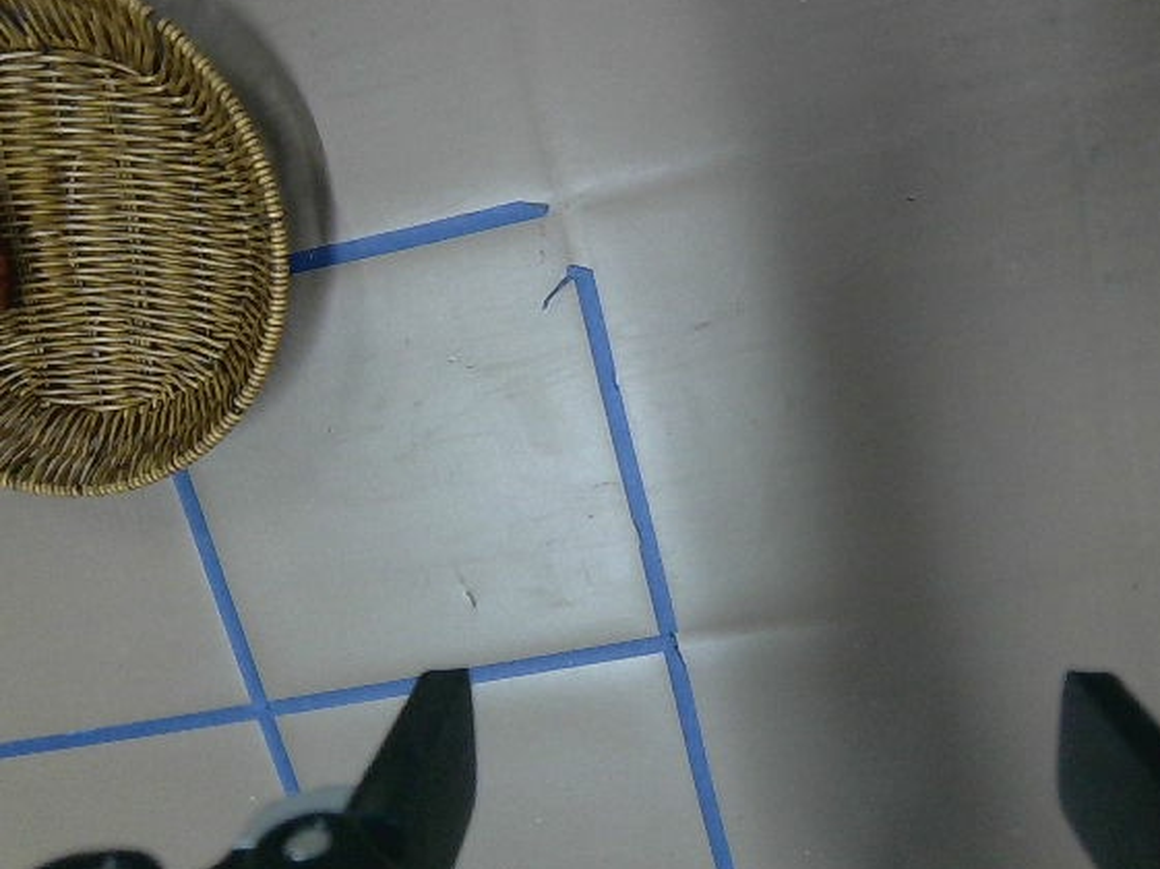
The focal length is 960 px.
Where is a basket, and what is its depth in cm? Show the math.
Pixel: (145, 247)
Opposite edges: (143, 3), (143, 483)
Size in pixels = 483 - 3 = 480 px
Actual size ~ 22.3 cm
Depth = focal length * actual size / size in pixels = 960 * 22.3 / 480 = 44.6 cm
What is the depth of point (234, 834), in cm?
56.2
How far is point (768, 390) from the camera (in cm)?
47.5
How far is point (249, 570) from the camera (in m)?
0.519
